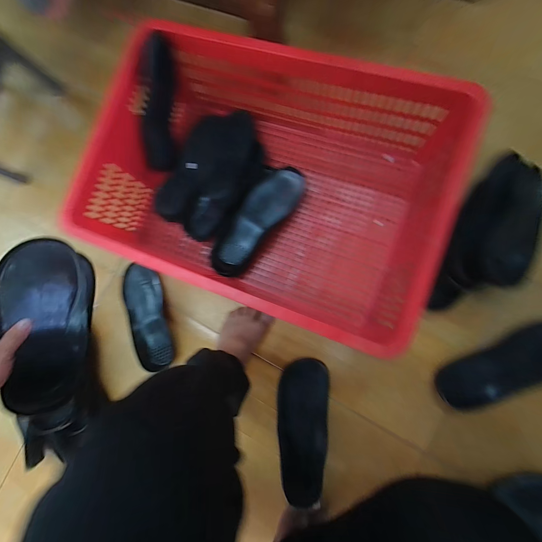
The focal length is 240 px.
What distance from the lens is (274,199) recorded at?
521mm

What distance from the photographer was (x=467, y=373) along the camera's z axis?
49.1cm

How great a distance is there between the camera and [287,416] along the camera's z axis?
498 millimetres

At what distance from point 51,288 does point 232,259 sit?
1.019ft

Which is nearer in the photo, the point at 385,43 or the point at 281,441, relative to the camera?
the point at 281,441

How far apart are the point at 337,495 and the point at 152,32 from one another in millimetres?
941

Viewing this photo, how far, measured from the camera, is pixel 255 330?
0.53 metres

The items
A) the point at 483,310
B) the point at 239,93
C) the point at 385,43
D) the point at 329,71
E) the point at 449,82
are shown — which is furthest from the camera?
the point at 385,43

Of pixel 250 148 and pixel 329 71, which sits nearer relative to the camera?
pixel 329 71

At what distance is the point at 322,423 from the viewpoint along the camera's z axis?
1.611 feet

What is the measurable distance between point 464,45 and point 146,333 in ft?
3.91

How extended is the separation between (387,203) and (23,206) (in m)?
0.93

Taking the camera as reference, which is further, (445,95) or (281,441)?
(281,441)

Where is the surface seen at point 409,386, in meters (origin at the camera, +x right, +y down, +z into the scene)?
(0.279, 0.233, 0.486)

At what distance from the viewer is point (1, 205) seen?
2.150 feet

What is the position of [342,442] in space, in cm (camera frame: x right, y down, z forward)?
(15.1, 36.0, 50.6)

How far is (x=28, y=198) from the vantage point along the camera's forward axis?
25.80 inches

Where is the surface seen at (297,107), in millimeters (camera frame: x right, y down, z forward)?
(55, -335, 494)

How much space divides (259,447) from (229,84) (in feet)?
2.52

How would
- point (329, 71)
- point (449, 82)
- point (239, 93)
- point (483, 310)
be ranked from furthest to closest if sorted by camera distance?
point (239, 93) > point (483, 310) > point (329, 71) > point (449, 82)

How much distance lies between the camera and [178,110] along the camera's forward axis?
1.895 feet

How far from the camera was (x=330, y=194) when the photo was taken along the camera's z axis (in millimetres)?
538

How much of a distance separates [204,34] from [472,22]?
76.5 cm
